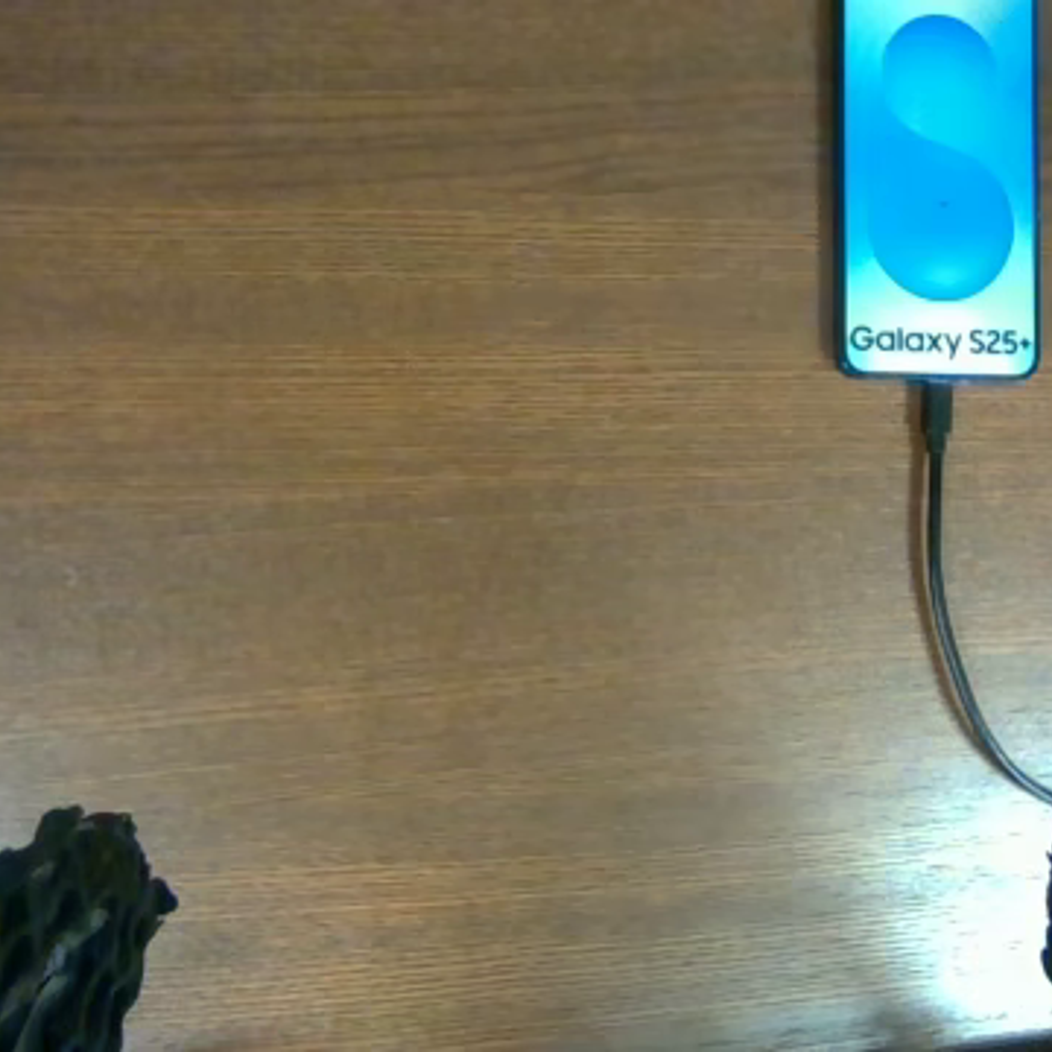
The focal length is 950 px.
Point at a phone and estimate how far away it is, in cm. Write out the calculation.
Pixel: (939, 56)
Edge pixels: (837, 189), (1035, 189)
Size in the image = 1035 - 837 = 198 px
Actual size ~ 7.3 cm
Depth = focal length * actual size / size in the image = 950 * 7.3 / 198 = 35.0 cm
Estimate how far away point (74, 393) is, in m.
0.30
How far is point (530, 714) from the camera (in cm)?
31.9
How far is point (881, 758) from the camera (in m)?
0.34
